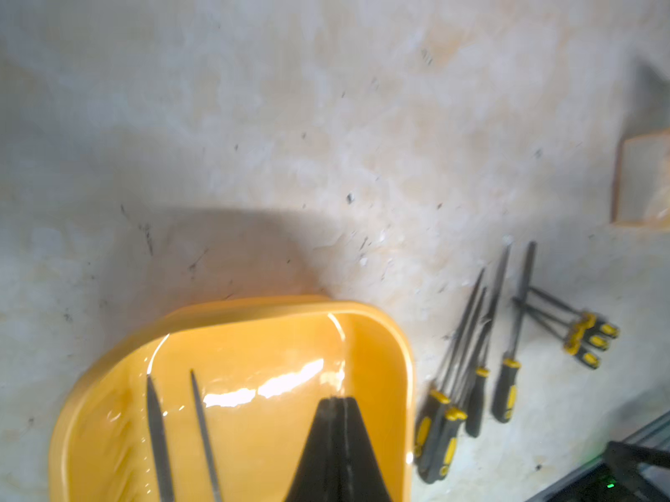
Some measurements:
Input: How far is the spot at column 226, row 269 from me, looking through this camera (cm)?
Output: 18.5
Input: Depth of the spot at column 575, row 257 from the viewer (cm)?
Output: 31.8
Input: What distance separates the spot at column 99, row 283 from the camera (cm)?
Output: 16.2
